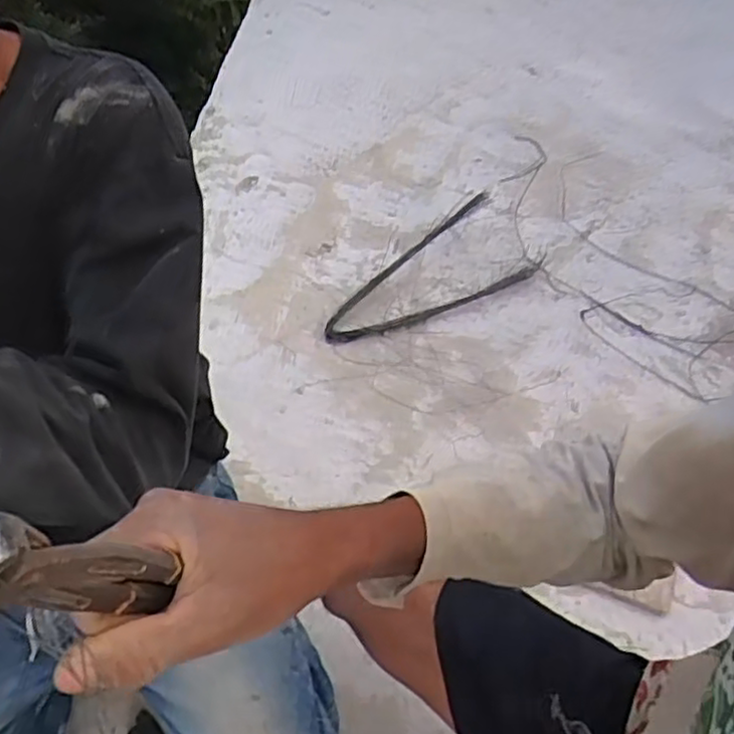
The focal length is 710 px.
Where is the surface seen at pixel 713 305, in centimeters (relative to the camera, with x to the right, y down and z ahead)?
(64.8, -11.6, 132.9)

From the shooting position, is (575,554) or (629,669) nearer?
(575,554)

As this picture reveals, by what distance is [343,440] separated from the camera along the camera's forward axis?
118.4cm

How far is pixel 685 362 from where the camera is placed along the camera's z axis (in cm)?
124.7

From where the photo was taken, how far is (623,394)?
3.993 ft

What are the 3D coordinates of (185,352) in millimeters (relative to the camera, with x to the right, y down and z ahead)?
(-129, -10, 506)

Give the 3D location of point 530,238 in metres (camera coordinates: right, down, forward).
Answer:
(0.347, -0.272, 1.509)

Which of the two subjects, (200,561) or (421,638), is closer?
(200,561)

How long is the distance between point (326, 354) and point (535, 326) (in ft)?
1.291

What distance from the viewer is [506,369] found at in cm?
125.8

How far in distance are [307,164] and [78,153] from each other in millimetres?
1274

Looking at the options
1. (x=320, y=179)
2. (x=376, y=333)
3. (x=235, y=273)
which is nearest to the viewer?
(x=376, y=333)

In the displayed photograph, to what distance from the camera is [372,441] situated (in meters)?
1.180

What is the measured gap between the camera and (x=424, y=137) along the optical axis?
1.822m

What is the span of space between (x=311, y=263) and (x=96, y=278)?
3.246 ft

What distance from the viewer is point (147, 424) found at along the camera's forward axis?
1.639 ft

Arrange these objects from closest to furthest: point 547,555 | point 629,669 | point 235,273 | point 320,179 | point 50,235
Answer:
point 547,555, point 50,235, point 629,669, point 235,273, point 320,179

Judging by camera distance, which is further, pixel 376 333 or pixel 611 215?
pixel 611 215

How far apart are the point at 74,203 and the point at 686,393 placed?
1047mm

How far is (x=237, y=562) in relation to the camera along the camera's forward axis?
1.044 ft

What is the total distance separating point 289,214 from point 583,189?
66.7 cm

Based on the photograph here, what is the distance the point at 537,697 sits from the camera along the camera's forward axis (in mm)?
651

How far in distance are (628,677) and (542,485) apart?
0.309 m
